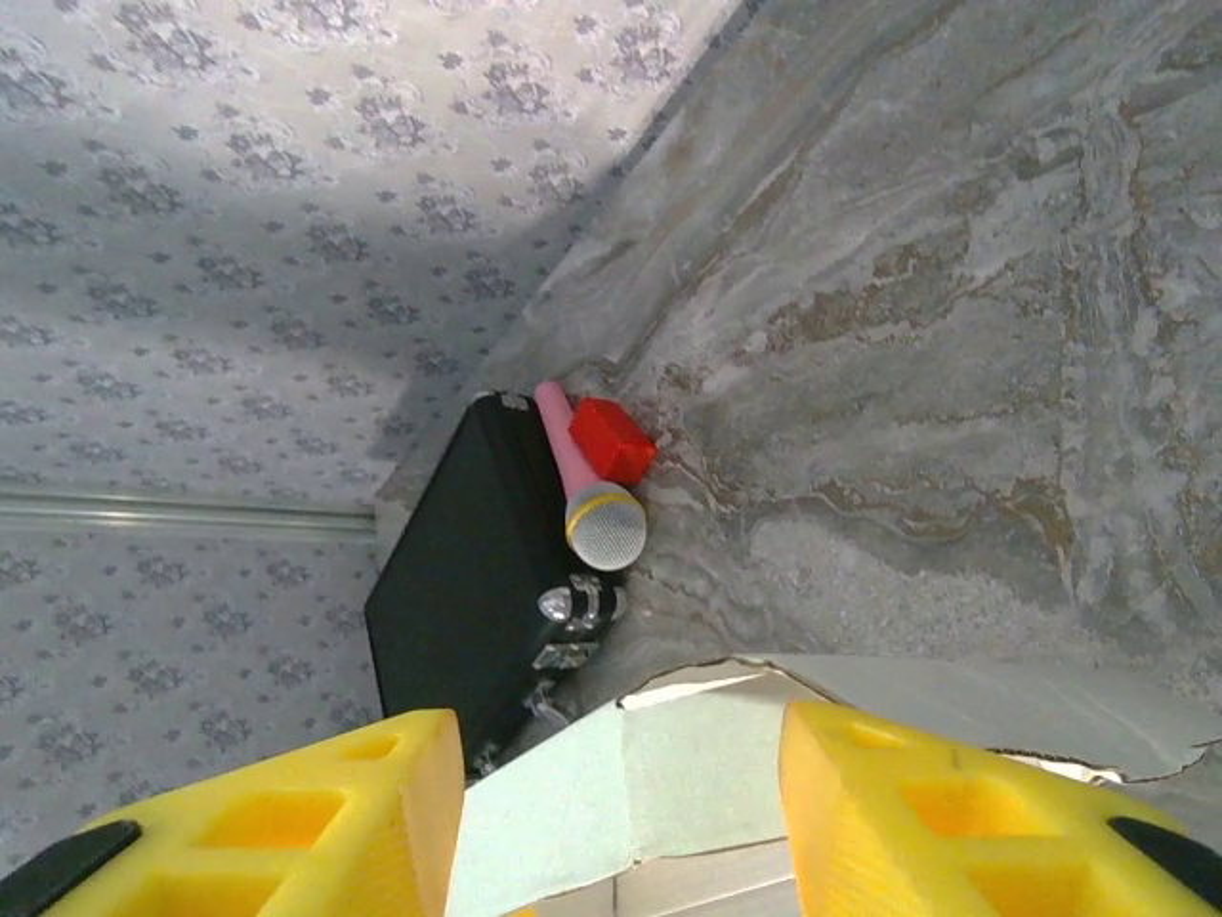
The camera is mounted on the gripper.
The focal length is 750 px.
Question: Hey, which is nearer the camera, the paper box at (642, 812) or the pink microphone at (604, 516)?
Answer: Looks like the paper box.

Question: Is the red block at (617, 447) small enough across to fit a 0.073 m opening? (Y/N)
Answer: Y

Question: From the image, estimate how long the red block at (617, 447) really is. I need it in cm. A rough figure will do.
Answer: Best guess, 7 cm.

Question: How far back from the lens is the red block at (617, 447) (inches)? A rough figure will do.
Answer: Close to 19 in.

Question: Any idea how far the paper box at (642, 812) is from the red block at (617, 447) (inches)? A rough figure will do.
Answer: ~15 in

